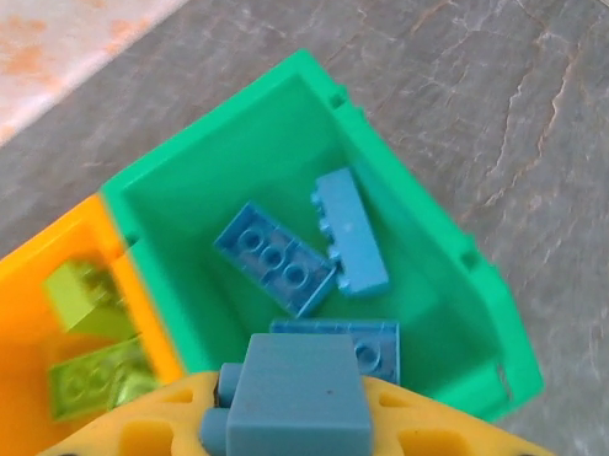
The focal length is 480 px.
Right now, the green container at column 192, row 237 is twenty centimetres from the gripper tips.
